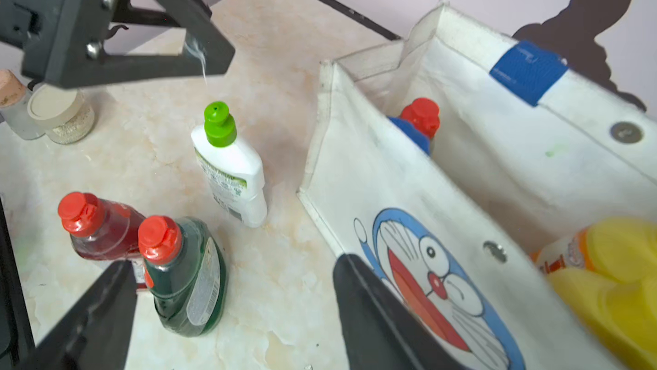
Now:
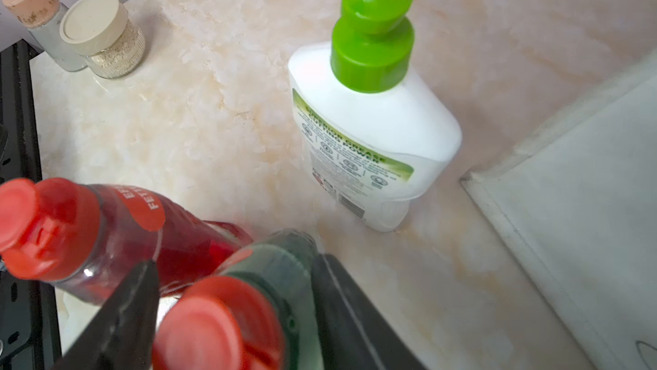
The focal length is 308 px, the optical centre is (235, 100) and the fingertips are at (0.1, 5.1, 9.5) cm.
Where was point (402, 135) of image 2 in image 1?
[238, 165]
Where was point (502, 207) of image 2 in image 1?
[313, 204]
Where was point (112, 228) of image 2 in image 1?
[109, 215]
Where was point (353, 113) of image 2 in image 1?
[218, 157]
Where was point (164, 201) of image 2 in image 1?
[128, 207]
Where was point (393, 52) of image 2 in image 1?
[226, 130]
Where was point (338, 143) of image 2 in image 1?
[217, 173]
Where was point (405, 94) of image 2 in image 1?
[235, 146]
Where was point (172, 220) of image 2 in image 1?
[133, 214]
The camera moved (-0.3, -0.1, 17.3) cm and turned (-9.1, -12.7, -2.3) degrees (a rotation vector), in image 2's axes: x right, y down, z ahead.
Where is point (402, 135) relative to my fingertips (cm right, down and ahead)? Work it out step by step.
Same point in image 1: (238, 165)
Lens distortion: small
Without the rotation = (238, 165) rotated by (9.1, 12.7, 2.3) degrees = (305, 117)
Disparity in x = 305 − 402 = -97 px
Pixels from centre = 305 − 235 = 70 px
Depth = (focal length × move right − pixels from centre × move ahead) ÷ disparity = (308 × (-0.3) − 70 × 17.3) ÷ (-97) = (-92.4 − 1211) ÷ (-97) = -1303.4 ÷ (-97) = 13.4 cm
Right of the camera = (x − centre x) × depth ÷ focal length = (402 − 235) × 13.4 ÷ 308 = 7.3 cm
Down from the camera = (y − centre y) × depth ÷ focal length = (135 − 100) × 13.4 ÷ 308 = 1.5 cm
Offset = (right, down, depth) − fingertips = (7.3, 1.5, 13.4) − (0.1, 5.1, 9.5) = (7.2, -3.6, 3.9) cm
Is that point where the fingertips would close? no
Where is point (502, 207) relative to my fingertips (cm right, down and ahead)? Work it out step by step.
Same point in image 1: (313, 204)
Lens distortion: small
Without the rotation = (313, 204) rotated by (9.1, 12.7, 2.3) degrees = (383, 162)
Disparity in x = 383 − 502 = -119 px
Pixels from centre = 383 − 235 = 148 px
Depth = (focal length × move right − pixels from centre × move ahead) ÷ disparity = (308 × (-0.3) − 148 × 17.3) ÷ (-119) = (-92.4 − 2560.4) ÷ (-119) = -2652.8 ÷ (-119) = 22.3 cm
Right of the camera ≈ 19.4 cm
Down from the camera ≈ 7.2 cm
Offset = (right, down, depth) − fingertips = (19.4, 7.2, 22.3) − (0.1, 5.1, 9.5) = (19.3, 2.1, 12.8) cm
Is that point where the fingertips would close? no
